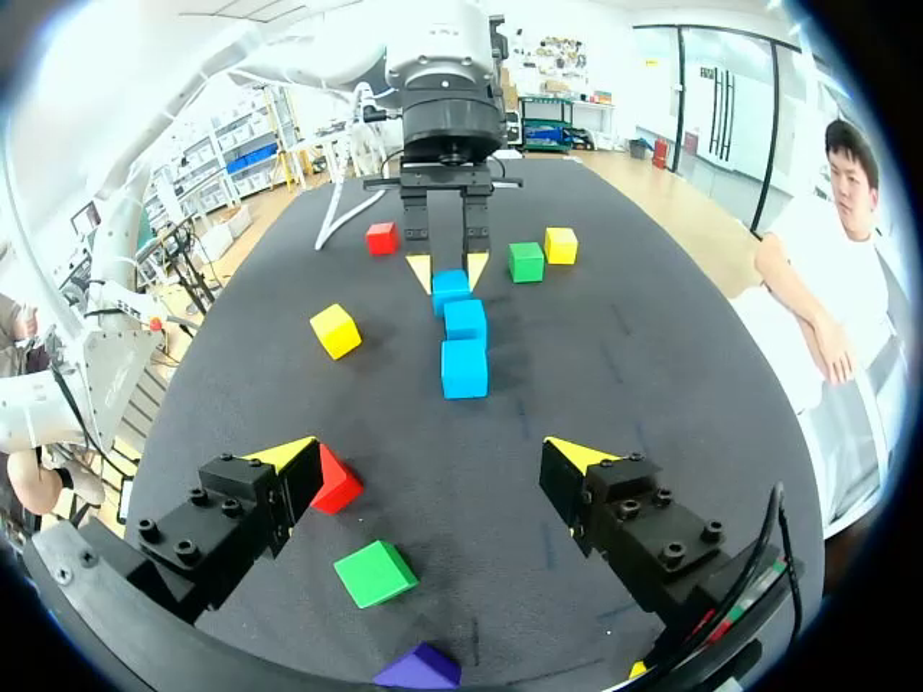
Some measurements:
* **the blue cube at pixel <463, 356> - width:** 3 centimeters
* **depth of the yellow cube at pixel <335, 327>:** 24 centimeters
